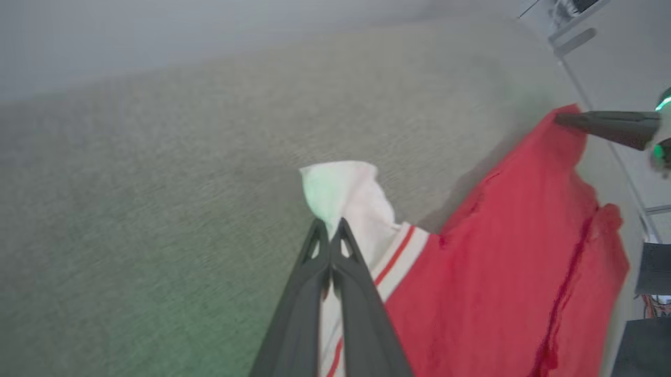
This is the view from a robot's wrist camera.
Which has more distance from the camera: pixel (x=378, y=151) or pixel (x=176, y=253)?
Pixel (x=378, y=151)
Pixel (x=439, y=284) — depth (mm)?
164 mm
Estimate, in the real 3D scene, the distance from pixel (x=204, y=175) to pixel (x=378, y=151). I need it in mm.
122 mm
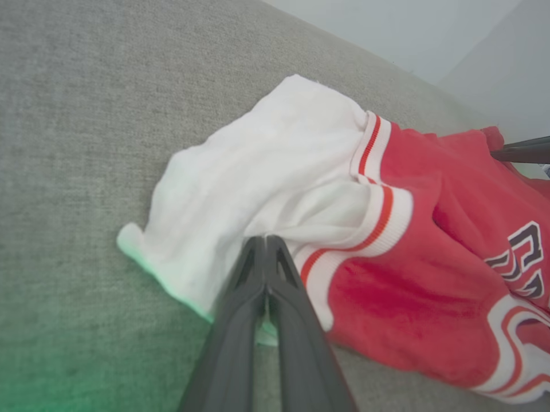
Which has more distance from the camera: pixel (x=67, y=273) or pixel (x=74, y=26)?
Pixel (x=74, y=26)
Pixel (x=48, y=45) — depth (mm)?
96 mm
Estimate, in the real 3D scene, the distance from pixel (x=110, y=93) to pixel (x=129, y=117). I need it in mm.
12 mm
